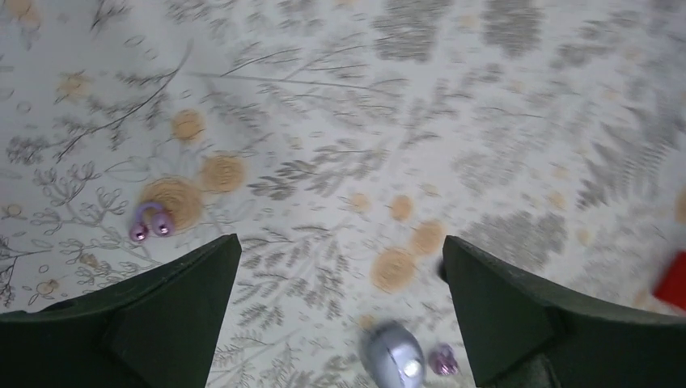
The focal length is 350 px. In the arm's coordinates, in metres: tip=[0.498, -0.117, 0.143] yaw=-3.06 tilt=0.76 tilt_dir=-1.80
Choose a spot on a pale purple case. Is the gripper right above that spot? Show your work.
Pale purple case: pixel (394, 359)
Going straight down, the gripper lands at: (295, 197)
Gap right in the picture: about 0.077 m
Gap up in the picture: about -0.136 m
Picture right, in the arm's axes = (cos(yaw), sin(yaw)) = (cos(-3.06), sin(-3.06)) = (-0.997, -0.082)
Picture up, in the arm's axes = (-sin(yaw), cos(yaw)) = (0.082, -0.997)
Move = gap right * picture right + gap up * picture up = 0.077 * (-0.997, -0.082) + (-0.136) * (0.082, -0.997) = (-0.088, 0.129) m
Goal = tip + move = (0.498, -0.117) + (-0.088, 0.129) = (0.410, 0.012) m
Distance to move = sqrt((-0.088)^2 + 0.129^2) = 0.156 m
Lined up (within 0.02 m)? 0.156 >= 0.02, so no
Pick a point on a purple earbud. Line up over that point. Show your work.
Purple earbud: pixel (442, 360)
Going straight down, the gripper lands at: (295, 197)
Gap right in the picture: about 0.141 m
Gap up in the picture: about -0.166 m
Picture right, in the arm's axes = (cos(yaw), sin(yaw)) = (cos(-3.06), sin(-3.06)) = (-0.997, -0.082)
Picture up, in the arm's axes = (-sin(yaw), cos(yaw)) = (0.082, -0.997)
Move = gap right * picture right + gap up * picture up = 0.141 * (-0.997, -0.082) + (-0.166) * (0.082, -0.997) = (-0.154, 0.154) m
Goal = tip + move = (0.498, -0.117) + (-0.154, 0.154) = (0.344, 0.037) m
Distance to move = sqrt((-0.154)^2 + 0.154^2) = 0.218 m
Lined up before moving (within 0.02 m)? 0.218 >= 0.02, so no
